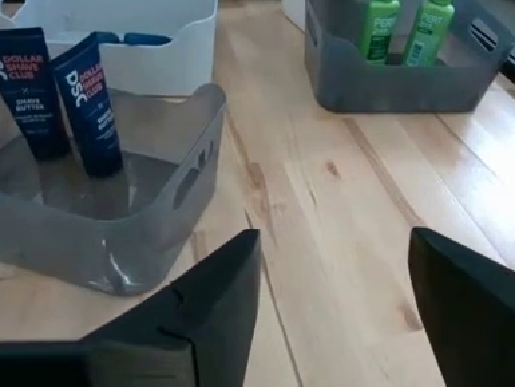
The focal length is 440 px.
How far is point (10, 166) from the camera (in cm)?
33.4
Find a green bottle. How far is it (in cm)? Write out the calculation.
Pixel: (434, 18)
Edges: (414, 20), (446, 31)
Size in pixels = sqrt((446 - 414)**2 + (31 - 20)**2) = 34 px
Real size ~ 3.6 cm
Depth = focal length * real size / size in pixels = 440 * 3.6 / 34 = 46.6 cm
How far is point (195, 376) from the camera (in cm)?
6.1
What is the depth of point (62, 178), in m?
0.331
